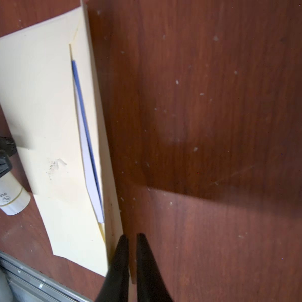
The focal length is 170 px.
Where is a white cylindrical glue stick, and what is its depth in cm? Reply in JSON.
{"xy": [10, 193], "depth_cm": 15.8}
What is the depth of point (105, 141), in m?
0.116
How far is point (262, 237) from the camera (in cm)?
10.0
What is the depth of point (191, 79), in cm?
8.5
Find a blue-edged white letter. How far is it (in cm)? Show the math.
Location: (88, 162)
Endpoints: (71, 62), (99, 223)
Span in pixels = √((99 − 71)² + (223 − 62)²) = 163 px
Physical span ≈ 12.4 cm
Depth = focal length × physical span / span in pixels = 170 × 12.4 / 163 = 12.9 cm
